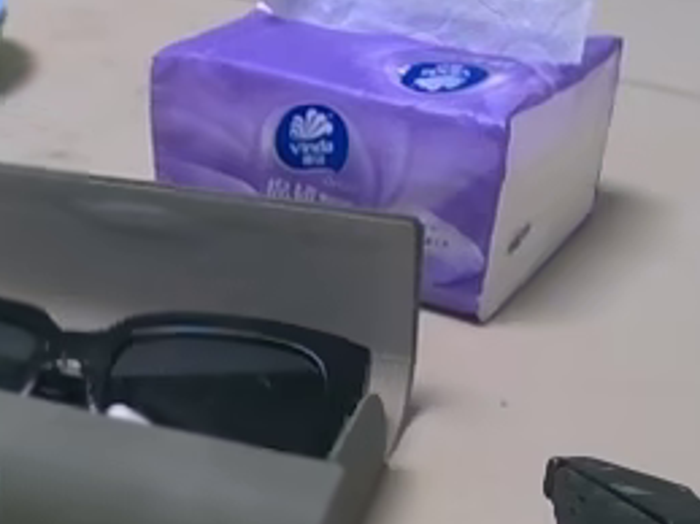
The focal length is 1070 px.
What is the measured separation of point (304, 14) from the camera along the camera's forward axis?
14.47 inches

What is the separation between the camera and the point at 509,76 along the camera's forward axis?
1.037 ft

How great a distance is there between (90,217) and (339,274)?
69 mm

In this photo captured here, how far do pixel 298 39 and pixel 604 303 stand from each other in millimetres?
125

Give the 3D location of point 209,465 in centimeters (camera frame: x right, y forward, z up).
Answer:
(-2.8, 21.3, -4.1)

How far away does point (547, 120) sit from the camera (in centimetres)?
32.3

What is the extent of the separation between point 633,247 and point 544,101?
0.263ft

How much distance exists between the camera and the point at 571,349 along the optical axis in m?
0.313

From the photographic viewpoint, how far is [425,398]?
28.8 cm

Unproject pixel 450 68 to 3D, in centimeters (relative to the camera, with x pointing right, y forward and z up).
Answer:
(2.7, 32.0, 5.3)

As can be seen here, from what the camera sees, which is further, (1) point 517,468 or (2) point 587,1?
(2) point 587,1

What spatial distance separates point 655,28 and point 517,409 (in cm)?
38.9

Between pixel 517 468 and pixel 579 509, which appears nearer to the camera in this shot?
pixel 579 509

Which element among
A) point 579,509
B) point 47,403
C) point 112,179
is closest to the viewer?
point 579,509

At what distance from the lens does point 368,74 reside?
324mm

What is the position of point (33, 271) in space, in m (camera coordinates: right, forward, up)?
(-0.089, 0.297, -0.002)

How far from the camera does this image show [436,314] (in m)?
0.328

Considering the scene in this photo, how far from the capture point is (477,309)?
0.319 meters

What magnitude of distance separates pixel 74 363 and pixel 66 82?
11.85 inches

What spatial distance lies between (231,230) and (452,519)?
0.090 m

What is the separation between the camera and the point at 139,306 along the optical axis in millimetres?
293

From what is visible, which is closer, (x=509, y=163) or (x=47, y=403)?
(x=47, y=403)

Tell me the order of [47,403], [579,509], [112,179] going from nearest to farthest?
[579,509]
[47,403]
[112,179]
